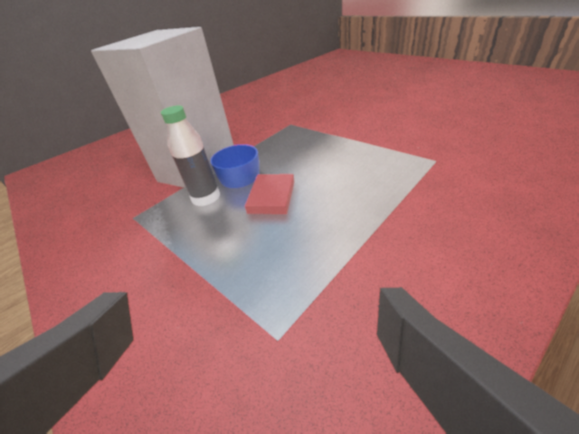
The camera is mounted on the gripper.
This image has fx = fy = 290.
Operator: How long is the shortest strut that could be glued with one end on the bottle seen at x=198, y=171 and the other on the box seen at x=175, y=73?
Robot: 0.6 cm.
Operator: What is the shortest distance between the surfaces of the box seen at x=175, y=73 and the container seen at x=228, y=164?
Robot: 1.2 cm.
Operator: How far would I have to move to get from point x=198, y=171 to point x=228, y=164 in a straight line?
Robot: 11.2 cm.
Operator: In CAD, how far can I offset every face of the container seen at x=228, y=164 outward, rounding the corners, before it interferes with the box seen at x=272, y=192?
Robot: 0.7 cm.
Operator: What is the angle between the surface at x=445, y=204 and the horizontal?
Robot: 0°.
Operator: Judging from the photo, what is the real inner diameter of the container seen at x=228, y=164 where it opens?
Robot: 7.6 cm.
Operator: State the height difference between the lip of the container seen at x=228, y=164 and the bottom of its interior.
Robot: 3.8 cm.
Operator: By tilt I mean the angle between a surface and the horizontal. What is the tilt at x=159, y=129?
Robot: 90°.
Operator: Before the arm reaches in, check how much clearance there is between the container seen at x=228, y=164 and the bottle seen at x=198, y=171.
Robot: 0.9 cm.
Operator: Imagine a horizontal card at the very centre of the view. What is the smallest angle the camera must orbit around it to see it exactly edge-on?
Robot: 41°.
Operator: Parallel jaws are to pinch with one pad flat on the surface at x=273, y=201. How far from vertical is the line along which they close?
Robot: 1°.
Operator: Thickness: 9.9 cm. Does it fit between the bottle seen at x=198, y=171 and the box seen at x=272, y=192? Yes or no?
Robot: No.
